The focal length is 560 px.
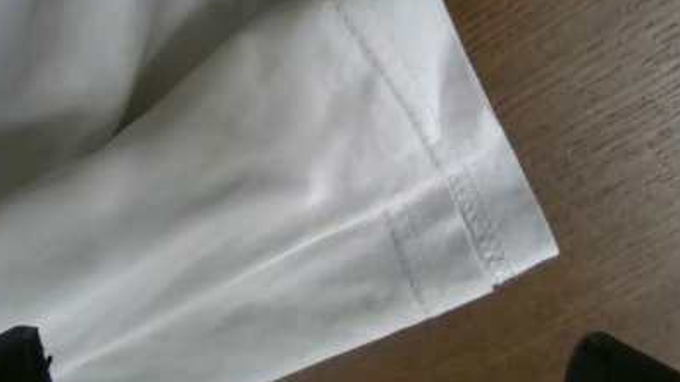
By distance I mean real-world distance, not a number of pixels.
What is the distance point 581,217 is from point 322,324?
0.279 ft

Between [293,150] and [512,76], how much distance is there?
0.063 meters

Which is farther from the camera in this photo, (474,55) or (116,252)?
(116,252)

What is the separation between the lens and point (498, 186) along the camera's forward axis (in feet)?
0.513

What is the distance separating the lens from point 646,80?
0.151 metres

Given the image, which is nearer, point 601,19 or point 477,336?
point 601,19

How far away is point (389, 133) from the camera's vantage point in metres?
0.147

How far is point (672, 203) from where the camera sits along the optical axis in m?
0.165

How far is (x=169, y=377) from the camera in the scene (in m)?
0.194

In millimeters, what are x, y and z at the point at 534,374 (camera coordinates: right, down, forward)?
(63, 60, 190)

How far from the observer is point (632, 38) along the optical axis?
147 millimetres

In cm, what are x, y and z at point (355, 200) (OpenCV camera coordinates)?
(0.4, 0.2, 16.1)

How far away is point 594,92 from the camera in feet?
0.500

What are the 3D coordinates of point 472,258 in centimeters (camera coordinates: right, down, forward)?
(3.7, 1.9, 16.1)

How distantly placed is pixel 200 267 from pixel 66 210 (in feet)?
0.148

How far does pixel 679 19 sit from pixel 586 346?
0.318 ft

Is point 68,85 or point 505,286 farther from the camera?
point 505,286

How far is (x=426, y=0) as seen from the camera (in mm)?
127

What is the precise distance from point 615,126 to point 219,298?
128 mm

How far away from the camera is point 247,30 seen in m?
0.142

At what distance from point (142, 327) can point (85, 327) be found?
2.0 centimetres
